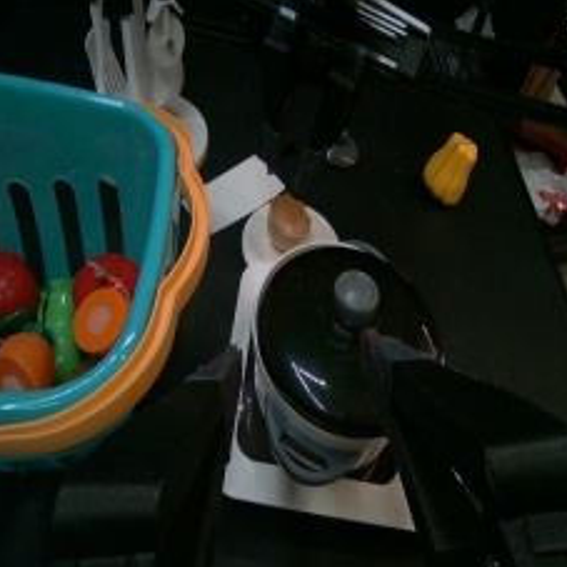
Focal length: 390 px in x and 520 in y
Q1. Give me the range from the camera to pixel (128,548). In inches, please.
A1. 3 inches.

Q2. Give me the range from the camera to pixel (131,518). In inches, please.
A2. 3 inches.

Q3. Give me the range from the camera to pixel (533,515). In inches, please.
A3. 3 inches.

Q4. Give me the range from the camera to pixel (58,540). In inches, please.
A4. 3 inches.

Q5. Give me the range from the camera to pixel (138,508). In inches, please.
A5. 3 inches.

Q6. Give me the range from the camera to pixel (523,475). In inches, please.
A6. 3 inches.

